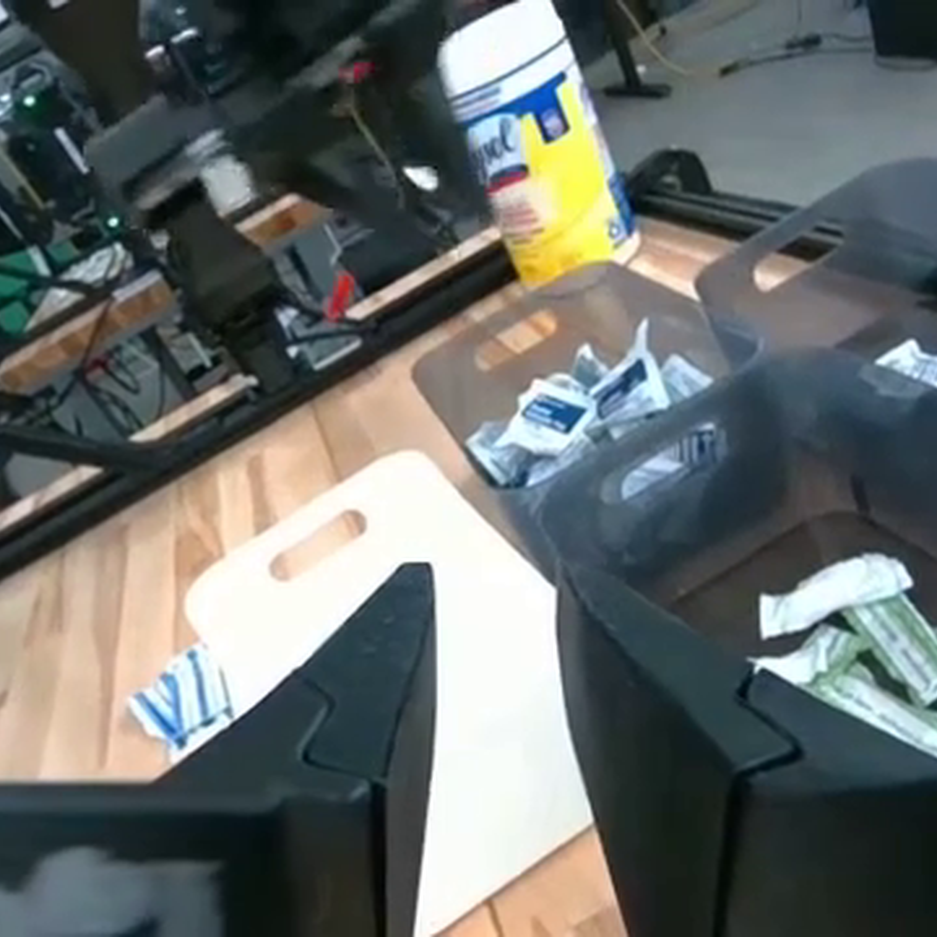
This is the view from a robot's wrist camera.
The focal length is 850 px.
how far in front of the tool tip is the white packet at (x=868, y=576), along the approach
19 centimetres
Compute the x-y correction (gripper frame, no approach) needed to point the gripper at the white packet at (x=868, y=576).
right 15 centimetres; down 10 centimetres
